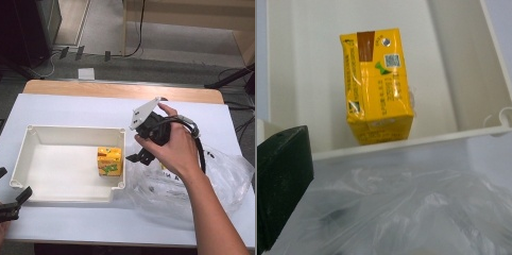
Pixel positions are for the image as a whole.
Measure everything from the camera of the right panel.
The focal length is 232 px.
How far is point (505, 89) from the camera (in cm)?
18.2
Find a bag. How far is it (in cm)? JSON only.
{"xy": [414, 212], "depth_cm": 21.4}
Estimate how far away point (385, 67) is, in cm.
14.7
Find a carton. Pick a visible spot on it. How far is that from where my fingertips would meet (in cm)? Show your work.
Where the fingertips would meet: at (423, 140), depth ~ 11.2 cm
Carton: at (376, 81), depth ~ 14.5 cm
Ahead = object depth - fingertip depth = 14.5 - 11.2 = 3.3 cm
Right of the fingertips ~ -2.7 cm
Down from the fingertips ~ -3.5 cm
Distance = sqrt(ahead**2 + right**2 + down**2) = sqrt(3.3**2 + (-2.7)**2 + (-3.5)**2) = 5.5 cm
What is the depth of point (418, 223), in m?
0.214
